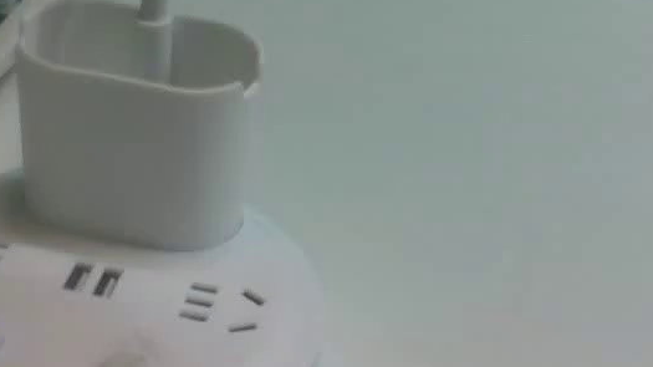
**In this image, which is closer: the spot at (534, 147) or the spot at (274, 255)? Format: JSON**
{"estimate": "spot at (274, 255)"}

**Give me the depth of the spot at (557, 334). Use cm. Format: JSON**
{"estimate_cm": 38.3}

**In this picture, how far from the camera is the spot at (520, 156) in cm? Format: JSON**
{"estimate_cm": 47.5}

